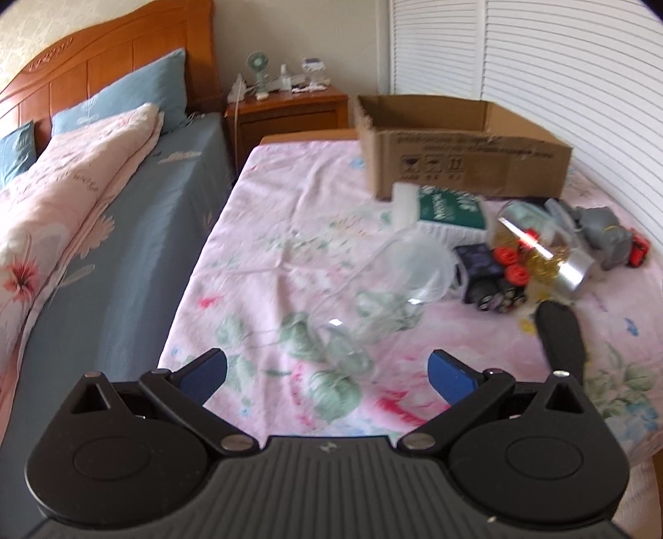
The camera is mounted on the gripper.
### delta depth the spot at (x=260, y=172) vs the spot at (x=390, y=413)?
0.232 meters

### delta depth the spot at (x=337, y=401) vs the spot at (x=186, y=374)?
0.063 meters

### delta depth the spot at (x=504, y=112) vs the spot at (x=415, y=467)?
0.339 meters

